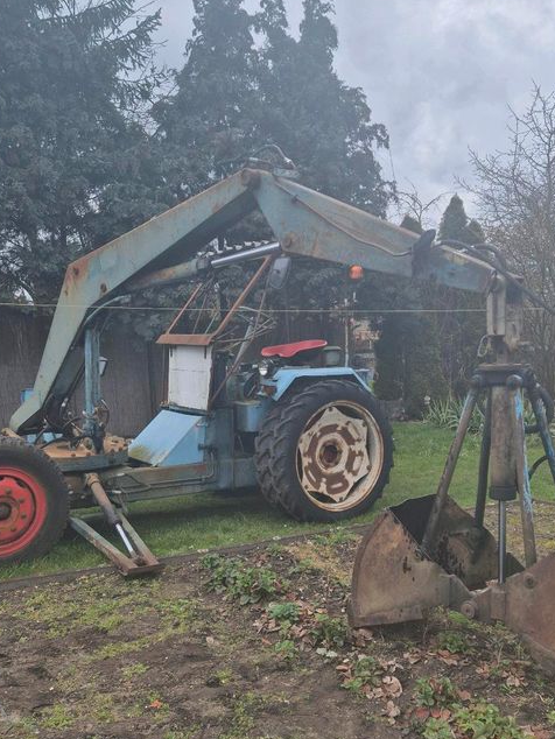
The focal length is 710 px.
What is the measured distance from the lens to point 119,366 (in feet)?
40.2

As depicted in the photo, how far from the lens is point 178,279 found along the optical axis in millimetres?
6297

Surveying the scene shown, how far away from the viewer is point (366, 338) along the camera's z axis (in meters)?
15.1

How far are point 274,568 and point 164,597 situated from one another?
0.87m

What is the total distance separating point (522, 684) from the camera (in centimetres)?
298

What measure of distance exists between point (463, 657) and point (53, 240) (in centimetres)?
996

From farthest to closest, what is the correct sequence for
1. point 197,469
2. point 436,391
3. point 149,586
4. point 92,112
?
1. point 436,391
2. point 92,112
3. point 197,469
4. point 149,586

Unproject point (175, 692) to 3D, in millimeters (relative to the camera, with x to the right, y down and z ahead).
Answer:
(-453, 1432, 3019)

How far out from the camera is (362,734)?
2637mm

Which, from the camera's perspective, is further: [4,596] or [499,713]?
[4,596]

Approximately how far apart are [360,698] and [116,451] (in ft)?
12.4

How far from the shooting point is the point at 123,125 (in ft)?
41.1

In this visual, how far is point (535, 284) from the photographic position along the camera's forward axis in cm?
1413

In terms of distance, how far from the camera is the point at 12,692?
307cm

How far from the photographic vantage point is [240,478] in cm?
640

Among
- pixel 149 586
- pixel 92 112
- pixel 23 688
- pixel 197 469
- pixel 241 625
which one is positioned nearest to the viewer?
pixel 23 688

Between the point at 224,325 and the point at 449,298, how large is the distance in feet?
34.8

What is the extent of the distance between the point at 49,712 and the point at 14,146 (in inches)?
381

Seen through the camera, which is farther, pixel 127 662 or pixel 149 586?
pixel 149 586

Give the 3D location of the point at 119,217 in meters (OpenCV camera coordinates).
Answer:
(-2.55, -2.43, 11.76)

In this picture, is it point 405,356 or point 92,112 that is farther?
point 405,356

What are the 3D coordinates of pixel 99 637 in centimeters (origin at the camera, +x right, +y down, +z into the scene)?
(-96, 145, 373)

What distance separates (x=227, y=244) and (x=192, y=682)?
11743mm
